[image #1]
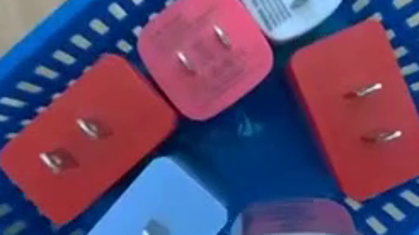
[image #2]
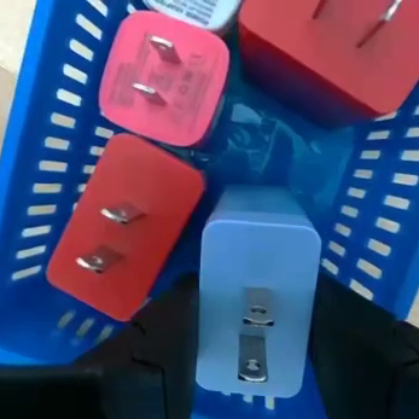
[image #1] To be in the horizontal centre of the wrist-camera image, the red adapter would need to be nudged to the right.
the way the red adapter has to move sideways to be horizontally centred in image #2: right.
